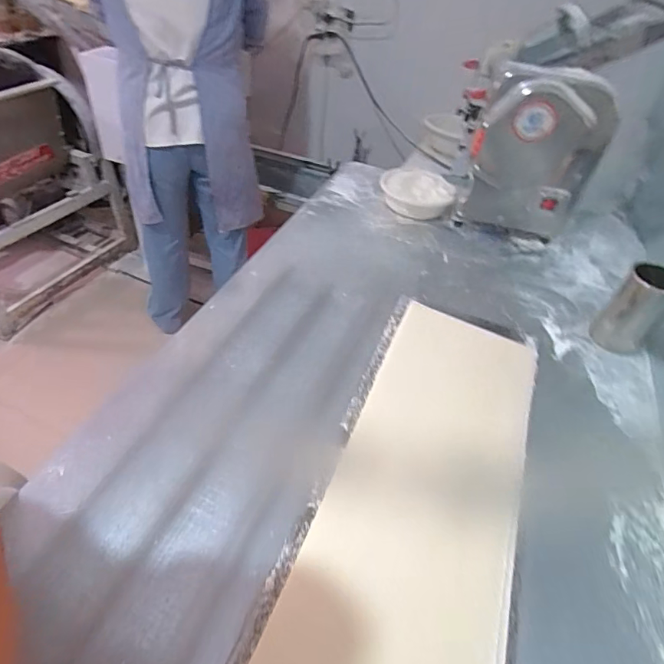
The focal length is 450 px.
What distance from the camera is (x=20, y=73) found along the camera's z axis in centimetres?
159.9

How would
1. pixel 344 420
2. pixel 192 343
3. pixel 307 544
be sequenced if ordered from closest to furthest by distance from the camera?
pixel 307 544 → pixel 344 420 → pixel 192 343

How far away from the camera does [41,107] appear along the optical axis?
1651mm

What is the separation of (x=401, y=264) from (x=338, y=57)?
3.616 ft

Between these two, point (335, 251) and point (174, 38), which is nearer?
point (335, 251)

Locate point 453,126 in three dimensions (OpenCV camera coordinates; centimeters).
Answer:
(40.4, -68.7, 151.7)

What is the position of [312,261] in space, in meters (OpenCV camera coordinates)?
(-0.044, -0.155, 0.994)

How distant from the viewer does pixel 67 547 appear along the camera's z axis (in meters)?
0.525

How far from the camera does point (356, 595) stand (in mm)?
487

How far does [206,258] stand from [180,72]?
3.144 ft

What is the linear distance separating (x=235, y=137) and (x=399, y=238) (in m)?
0.610

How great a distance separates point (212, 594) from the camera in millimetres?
509

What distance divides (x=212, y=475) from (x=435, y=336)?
1.388ft

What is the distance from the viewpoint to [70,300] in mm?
1985

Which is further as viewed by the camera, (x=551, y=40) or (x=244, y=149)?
(x=244, y=149)

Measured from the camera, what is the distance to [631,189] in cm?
130.7

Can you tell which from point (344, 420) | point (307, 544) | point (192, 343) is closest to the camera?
point (307, 544)

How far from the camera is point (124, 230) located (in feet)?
7.072

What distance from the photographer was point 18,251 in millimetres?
2105

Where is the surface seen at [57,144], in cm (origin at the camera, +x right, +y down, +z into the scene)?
(-110.6, -75.6, 178.8)

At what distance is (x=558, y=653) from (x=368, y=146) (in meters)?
1.763

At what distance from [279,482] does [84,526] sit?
9.41 inches

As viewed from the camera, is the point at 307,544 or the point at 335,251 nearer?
the point at 307,544
